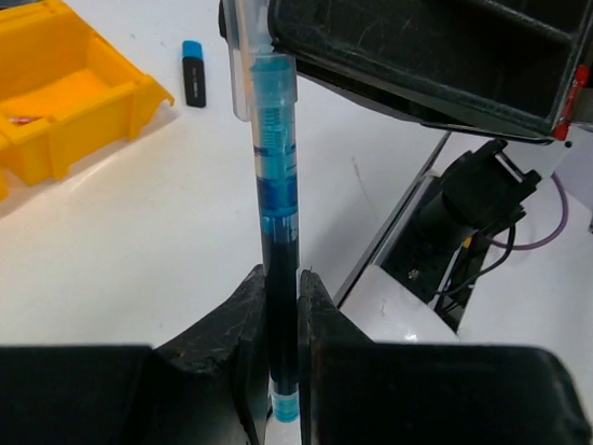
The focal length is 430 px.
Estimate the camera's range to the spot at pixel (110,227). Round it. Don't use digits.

thirty-nine centimetres

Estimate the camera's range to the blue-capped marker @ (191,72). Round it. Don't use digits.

fifty-three centimetres

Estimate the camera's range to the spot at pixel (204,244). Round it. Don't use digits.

forty-two centimetres

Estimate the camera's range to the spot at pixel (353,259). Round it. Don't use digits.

forty-eight centimetres

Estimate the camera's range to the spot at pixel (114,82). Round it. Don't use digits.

forty-seven centimetres

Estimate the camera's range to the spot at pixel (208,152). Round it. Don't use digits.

forty-nine centimetres

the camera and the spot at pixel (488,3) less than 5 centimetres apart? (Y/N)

N

